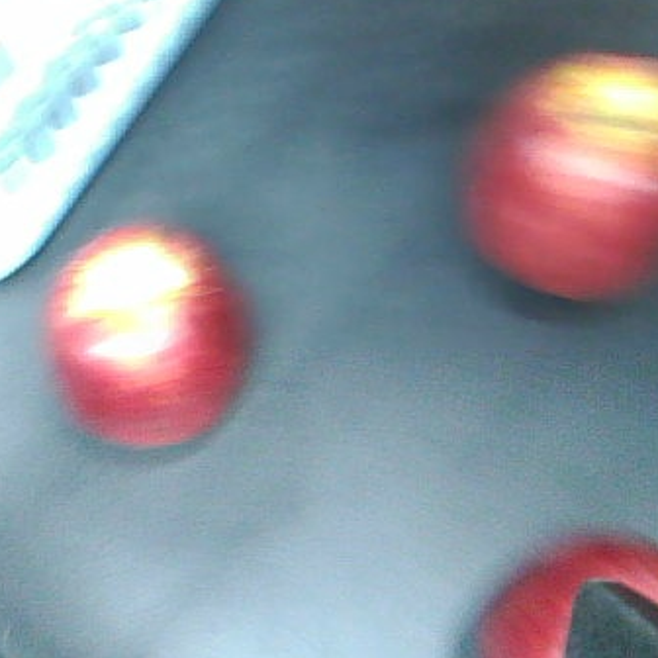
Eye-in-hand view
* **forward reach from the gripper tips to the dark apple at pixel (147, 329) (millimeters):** 193
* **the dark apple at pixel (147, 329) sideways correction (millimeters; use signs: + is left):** 19
